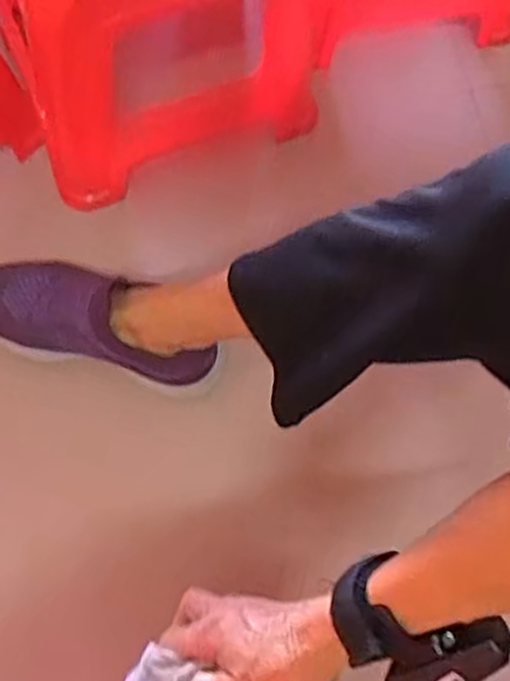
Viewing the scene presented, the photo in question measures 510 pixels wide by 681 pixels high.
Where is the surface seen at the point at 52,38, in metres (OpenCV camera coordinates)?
(-0.174, -0.259, 0.583)

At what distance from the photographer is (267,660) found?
430 mm

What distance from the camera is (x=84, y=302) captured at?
0.611 metres

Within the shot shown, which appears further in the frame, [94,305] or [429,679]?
[94,305]

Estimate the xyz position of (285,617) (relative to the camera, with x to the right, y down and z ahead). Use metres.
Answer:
(0.018, 0.164, 0.448)

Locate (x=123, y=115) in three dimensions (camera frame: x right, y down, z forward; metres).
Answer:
(-0.129, -0.220, 0.676)

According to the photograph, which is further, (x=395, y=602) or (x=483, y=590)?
(x=395, y=602)

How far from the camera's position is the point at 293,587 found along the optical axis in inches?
25.60

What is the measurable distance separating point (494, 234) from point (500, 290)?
0.095ft

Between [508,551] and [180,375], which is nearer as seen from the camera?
[508,551]

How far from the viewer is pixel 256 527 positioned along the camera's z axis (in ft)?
2.201

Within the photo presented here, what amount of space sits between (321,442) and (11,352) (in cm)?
31.0

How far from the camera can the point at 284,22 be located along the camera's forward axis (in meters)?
0.644

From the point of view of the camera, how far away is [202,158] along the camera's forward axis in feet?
2.493

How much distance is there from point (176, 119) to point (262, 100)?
92 millimetres

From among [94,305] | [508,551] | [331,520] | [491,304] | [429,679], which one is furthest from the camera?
[331,520]

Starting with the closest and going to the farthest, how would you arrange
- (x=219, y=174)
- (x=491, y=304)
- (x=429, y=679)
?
(x=491, y=304) < (x=429, y=679) < (x=219, y=174)

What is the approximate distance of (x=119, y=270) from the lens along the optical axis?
0.772m

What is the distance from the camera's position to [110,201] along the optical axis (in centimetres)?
76.3

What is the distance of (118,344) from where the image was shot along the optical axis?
0.626 meters

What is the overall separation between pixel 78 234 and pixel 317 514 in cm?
38.2

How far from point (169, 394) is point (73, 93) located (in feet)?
0.976

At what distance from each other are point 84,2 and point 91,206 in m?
0.252
